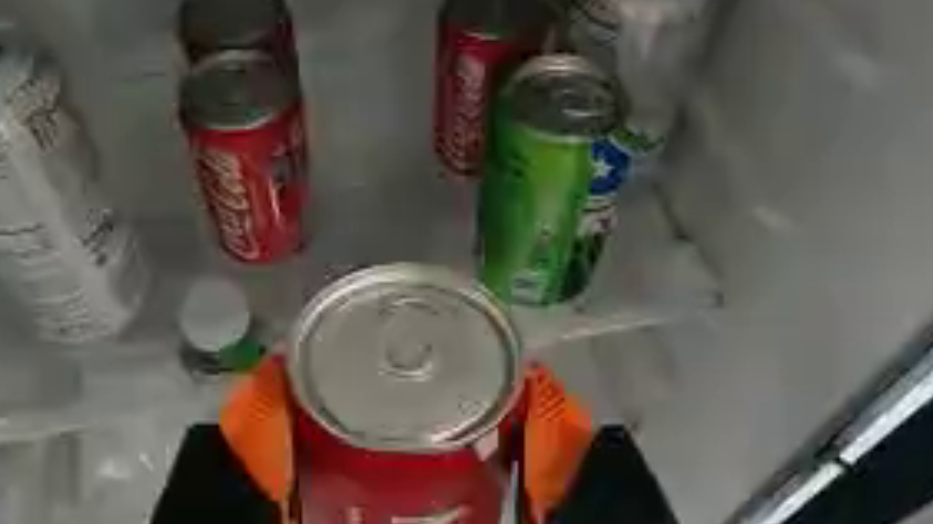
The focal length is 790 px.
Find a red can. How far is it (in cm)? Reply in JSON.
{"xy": [240, 111], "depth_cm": 36.2}
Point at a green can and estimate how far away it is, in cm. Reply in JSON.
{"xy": [552, 177], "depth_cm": 34.3}
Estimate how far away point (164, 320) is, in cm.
43.3
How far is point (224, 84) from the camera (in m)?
0.366
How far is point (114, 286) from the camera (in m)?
0.375
